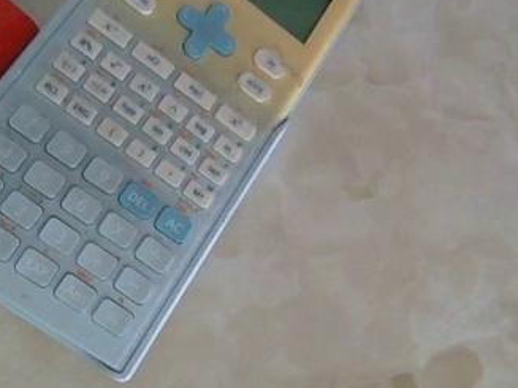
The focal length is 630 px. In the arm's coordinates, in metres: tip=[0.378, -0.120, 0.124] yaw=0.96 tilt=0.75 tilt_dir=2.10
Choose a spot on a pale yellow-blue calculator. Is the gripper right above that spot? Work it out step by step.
Pale yellow-blue calculator: at (81, 198)
Going straight down, the gripper lands at: (115, 318)
Offset right in the image ≈ -0.011 m
Offset up in the image ≈ 0.034 m
Image right, in the arm's axes = (cos(yaw), sin(yaw)) = (cos(0.96), sin(0.96)) = (0.574, 0.819)
Image up, in the arm's axes = (-sin(yaw), cos(yaw)) = (-0.819, 0.574)
Move = offset right × image right + offset up × image up = -0.011 × (0.574, 0.819) + 0.034 × (-0.819, 0.574) = (-0.034, 0.011) m
Goal = tip + move = (0.378, -0.120) + (-0.034, 0.011) = (0.344, -0.109) m
Distance to move = √((-0.034)² + 0.011²) = 0.036 m
Lined up (within 0.02 m)? 0.036 ≥ 0.02, so no
